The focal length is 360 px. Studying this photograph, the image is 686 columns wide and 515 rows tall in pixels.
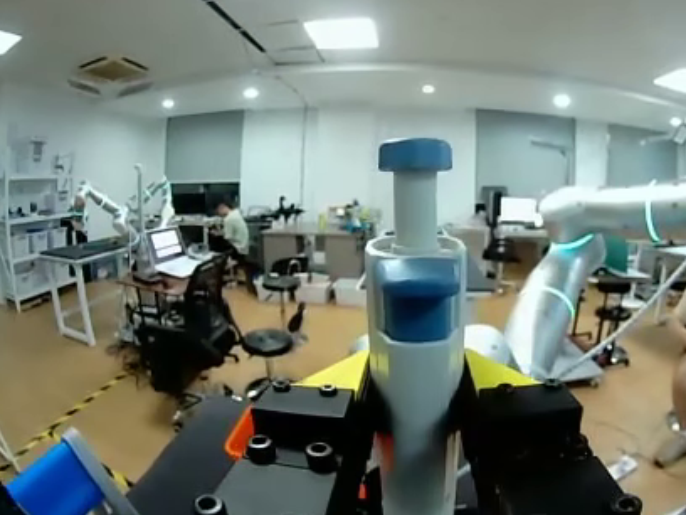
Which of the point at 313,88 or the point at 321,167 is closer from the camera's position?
the point at 313,88

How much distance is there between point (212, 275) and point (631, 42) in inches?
142.50

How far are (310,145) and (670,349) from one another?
5.152 m

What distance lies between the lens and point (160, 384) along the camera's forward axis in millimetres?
2045

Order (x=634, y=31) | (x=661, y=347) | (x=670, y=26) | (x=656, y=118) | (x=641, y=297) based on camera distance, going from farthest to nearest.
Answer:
(x=656, y=118) → (x=641, y=297) → (x=661, y=347) → (x=634, y=31) → (x=670, y=26)

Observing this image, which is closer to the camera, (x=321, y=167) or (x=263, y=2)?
(x=263, y=2)

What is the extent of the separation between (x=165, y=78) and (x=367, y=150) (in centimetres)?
303.4

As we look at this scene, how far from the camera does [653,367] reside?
6.017 ft

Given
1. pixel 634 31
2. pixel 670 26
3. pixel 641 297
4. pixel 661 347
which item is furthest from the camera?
pixel 641 297

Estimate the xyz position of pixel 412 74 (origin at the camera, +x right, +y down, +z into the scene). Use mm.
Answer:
(718, -2026, 3549)

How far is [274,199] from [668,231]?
5.307m

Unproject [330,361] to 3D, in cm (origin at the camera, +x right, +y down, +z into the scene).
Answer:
(-11.4, 78.3, 264.2)

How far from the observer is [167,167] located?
5.614 m

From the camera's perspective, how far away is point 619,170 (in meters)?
4.464

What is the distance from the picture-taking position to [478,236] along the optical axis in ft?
14.876

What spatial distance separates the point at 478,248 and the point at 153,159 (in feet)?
18.298

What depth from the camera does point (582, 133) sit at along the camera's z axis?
4.558 metres

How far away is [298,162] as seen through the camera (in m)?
5.219

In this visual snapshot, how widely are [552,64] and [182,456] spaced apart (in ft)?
13.572

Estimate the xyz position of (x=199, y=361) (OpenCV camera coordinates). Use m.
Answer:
(-0.707, 0.502, 1.583)

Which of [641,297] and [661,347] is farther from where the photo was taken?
[641,297]

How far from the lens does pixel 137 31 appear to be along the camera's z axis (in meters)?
2.253

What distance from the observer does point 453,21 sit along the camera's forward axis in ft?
7.599
